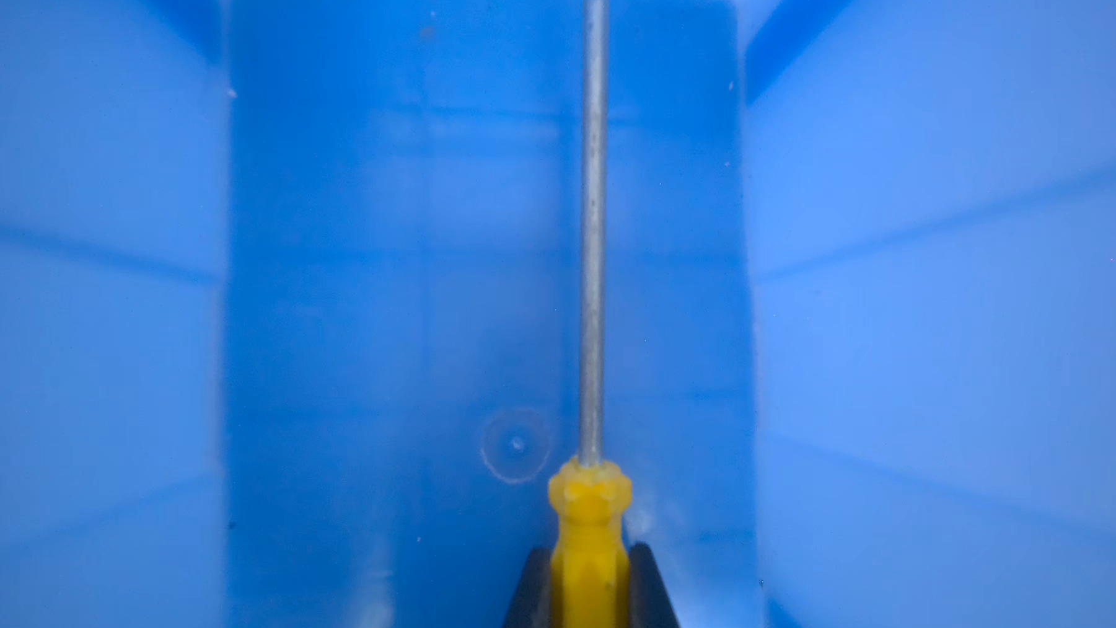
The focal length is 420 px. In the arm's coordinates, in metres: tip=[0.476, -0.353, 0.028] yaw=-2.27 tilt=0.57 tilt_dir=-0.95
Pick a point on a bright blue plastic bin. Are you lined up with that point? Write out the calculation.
Bright blue plastic bin: at (898, 168)
Where the gripper would land: (583, 569)
Offset right in the image ≈ 0.049 m
Offset up in the image ≈ 0.074 m
Image right, in the arm's axes = (cos(yaw), sin(yaw)) = (cos(-2.27), sin(-2.27)) = (-0.644, -0.765)
Image up, in the arm's axes = (-sin(yaw), cos(yaw)) = (0.765, -0.644)
Move = offset right * image right + offset up * image up = 0.049 * (-0.644, -0.765) + 0.074 * (0.765, -0.644) = (0.025, -0.085) m
Goal = tip + move = (0.476, -0.353) + (0.025, -0.085) = (0.501, -0.438) m
Length of the move = sqrt(0.025^2 + (-0.085)^2) = 0.089 m
Lined up (within 0.02 m)? 0.089 >= 0.02, so no
